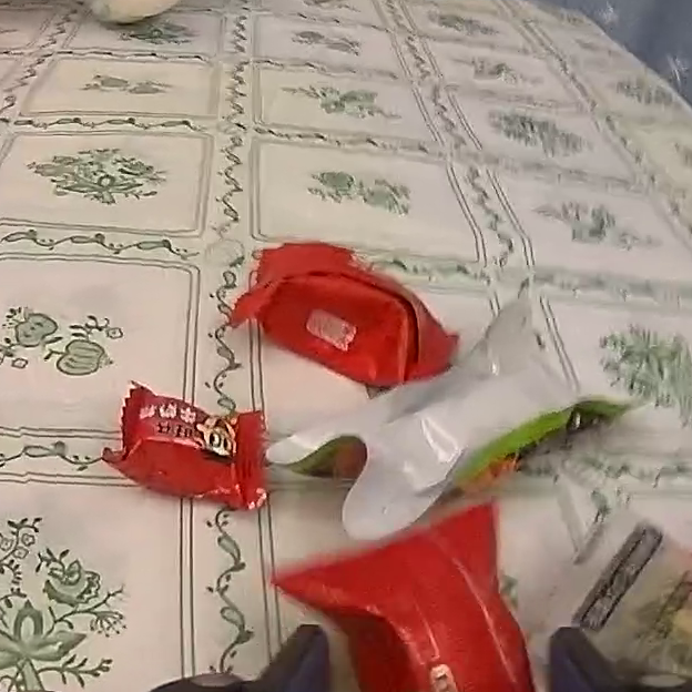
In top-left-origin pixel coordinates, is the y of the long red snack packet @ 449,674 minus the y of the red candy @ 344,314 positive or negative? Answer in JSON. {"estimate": "positive"}
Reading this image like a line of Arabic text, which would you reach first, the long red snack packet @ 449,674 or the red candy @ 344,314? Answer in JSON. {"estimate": "the long red snack packet"}
